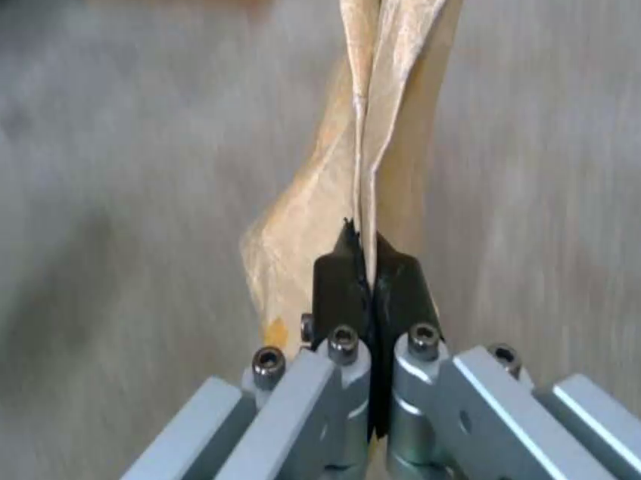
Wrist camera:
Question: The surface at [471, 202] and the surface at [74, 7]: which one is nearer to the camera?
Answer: the surface at [471, 202]

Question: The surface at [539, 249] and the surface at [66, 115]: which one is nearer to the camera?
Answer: the surface at [539, 249]

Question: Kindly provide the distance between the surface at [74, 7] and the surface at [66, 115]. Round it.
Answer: 0.23 meters

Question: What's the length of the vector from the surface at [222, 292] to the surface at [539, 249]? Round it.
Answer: 0.24 meters

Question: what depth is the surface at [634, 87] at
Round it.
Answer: 0.29 meters

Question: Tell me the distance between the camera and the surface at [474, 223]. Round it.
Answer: 0.27 meters

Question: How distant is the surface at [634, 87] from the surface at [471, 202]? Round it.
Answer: 0.15 meters

